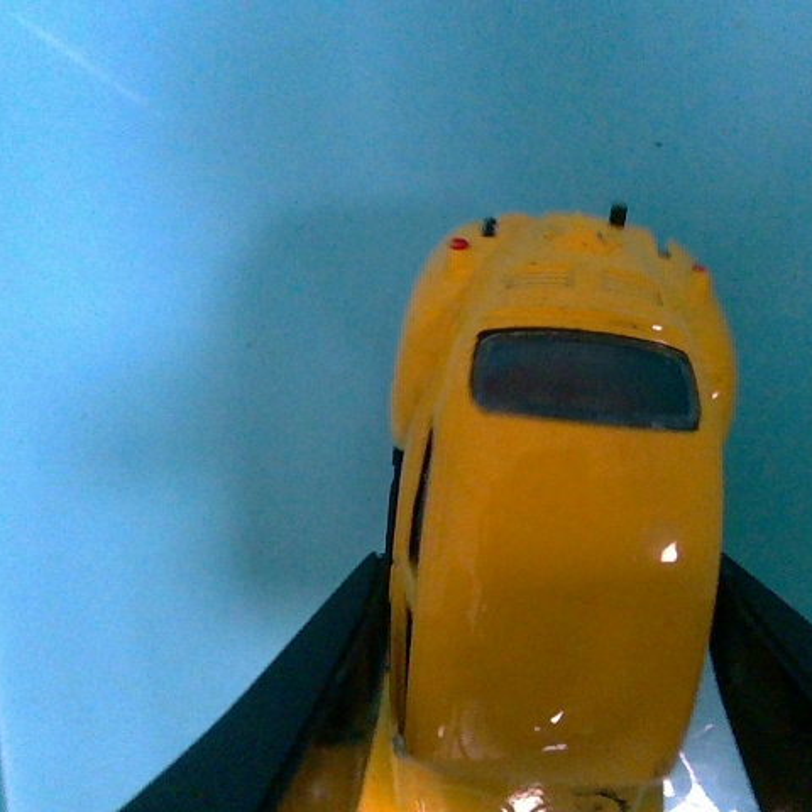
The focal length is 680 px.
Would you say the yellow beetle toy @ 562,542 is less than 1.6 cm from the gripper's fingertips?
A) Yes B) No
B
